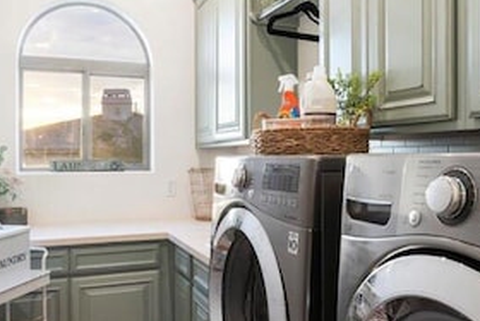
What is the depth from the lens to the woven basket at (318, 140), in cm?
140.1
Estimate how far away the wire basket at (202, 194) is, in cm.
341.3
